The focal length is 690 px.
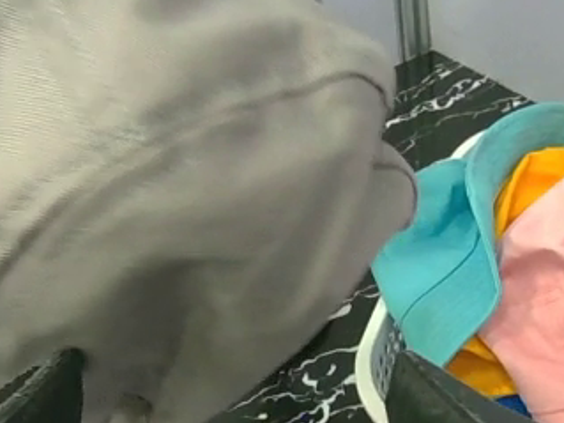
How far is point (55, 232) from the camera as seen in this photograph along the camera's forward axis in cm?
13.2

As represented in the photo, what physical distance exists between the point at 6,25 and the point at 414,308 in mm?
369

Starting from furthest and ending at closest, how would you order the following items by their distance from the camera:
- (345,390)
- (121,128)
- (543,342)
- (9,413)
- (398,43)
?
(398,43) → (345,390) → (543,342) → (121,128) → (9,413)

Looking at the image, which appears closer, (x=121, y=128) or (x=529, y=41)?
(x=121, y=128)

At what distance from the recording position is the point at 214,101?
0.446 ft

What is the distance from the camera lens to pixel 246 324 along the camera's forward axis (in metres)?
0.16

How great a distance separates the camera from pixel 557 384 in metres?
0.41

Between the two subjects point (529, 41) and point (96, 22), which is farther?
point (529, 41)

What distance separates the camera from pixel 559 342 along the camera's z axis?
423 millimetres

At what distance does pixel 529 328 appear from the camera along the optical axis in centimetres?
43.3

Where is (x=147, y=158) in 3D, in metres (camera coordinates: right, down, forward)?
(-0.025, -0.010, 0.129)

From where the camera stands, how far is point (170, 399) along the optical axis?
17.5 cm

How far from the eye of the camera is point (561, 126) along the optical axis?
57.2cm

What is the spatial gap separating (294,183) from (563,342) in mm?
336

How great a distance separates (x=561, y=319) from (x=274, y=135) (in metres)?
0.34

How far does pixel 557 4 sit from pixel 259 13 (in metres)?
0.65

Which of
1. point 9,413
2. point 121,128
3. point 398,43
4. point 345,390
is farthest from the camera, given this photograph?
point 398,43

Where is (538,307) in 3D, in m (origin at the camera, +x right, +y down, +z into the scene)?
(0.159, 0.060, 0.436)

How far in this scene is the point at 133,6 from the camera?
0.14 m

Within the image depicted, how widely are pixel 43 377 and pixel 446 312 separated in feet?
1.19

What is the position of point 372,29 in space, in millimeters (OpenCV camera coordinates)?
(114, -232, 922)

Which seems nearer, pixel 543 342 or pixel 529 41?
pixel 543 342

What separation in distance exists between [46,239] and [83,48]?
1.49 inches
